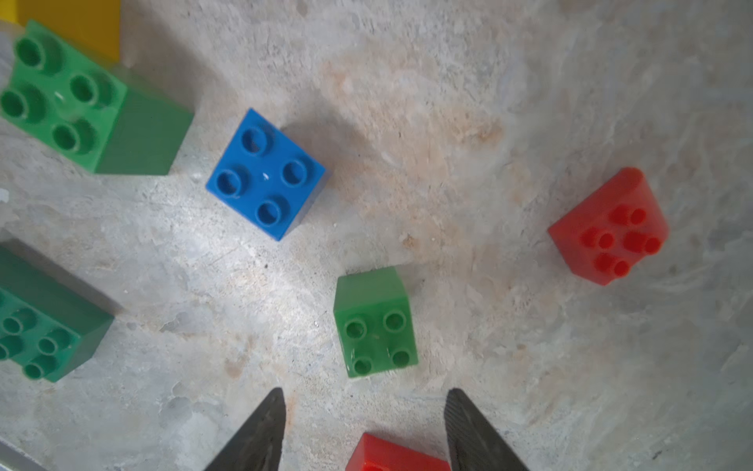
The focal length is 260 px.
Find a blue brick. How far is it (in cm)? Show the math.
Position in the image: (264, 173)
Edge pixels: (238, 213), (292, 141)
Size in the image = √((292 − 238)² + (213 − 141)²) = 90 px
Actual size ≈ 3.1 cm
Depth = focal length × actual size / size in the image = 260 × 3.1 / 90 = 9.0 cm
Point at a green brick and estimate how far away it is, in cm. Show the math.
Position in the image: (374, 322)
Edge pixels: (337, 329), (411, 314)
Size in the image = √((411 − 337)² + (329 − 314)²) = 76 px
Actual size ≈ 3.2 cm
Depth = focal length × actual size / size in the image = 260 × 3.2 / 76 = 10.9 cm
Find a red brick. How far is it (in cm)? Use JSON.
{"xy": [397, 455], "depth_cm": 16.5}
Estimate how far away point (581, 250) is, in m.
0.128
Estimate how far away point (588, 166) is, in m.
0.137
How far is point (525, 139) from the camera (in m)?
0.132
